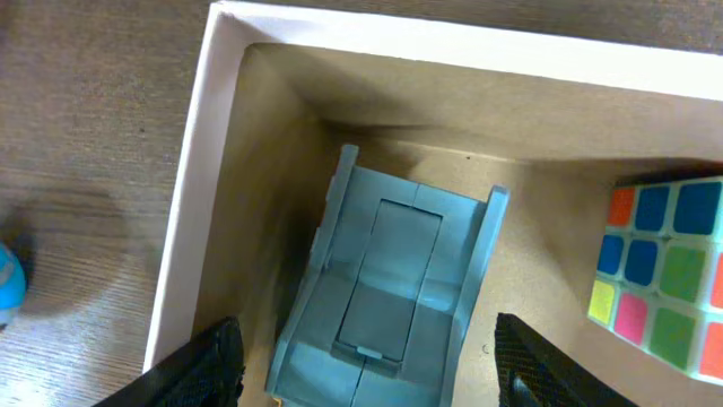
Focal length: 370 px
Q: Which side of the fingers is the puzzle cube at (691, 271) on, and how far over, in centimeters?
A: The lateral move that lines the hand up with the puzzle cube at (691, 271) is 10.2 cm to the right.
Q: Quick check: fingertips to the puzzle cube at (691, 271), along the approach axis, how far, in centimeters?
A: In the pointing direction, the distance still to close between the jaws and the puzzle cube at (691, 271) is 2.1 cm.
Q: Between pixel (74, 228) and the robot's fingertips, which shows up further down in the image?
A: In the image, the robot's fingertips appear further down.
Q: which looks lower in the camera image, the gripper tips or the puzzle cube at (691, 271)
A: The gripper tips are lower in the camera image.
